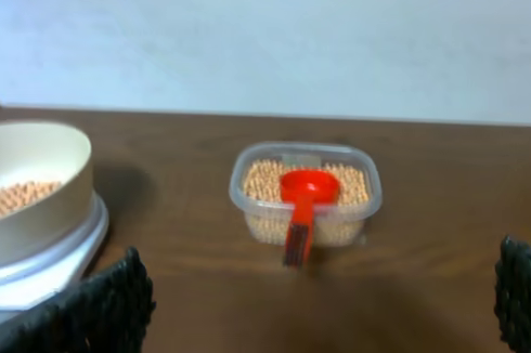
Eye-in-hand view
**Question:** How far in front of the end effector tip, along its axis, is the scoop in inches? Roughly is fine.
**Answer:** ~11 inches

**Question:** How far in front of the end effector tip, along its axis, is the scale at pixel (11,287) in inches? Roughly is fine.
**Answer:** ~6 inches

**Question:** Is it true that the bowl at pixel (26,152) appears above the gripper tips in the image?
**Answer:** yes

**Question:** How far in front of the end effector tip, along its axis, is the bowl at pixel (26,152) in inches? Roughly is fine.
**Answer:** ~11 inches

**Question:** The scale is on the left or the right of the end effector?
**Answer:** left

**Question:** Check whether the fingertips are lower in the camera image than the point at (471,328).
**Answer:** no

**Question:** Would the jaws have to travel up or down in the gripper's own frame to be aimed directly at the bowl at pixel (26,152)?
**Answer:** down

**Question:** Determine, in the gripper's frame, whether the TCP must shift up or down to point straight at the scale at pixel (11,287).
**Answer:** down

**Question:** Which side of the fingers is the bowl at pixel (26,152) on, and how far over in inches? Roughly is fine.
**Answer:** left by 12 inches

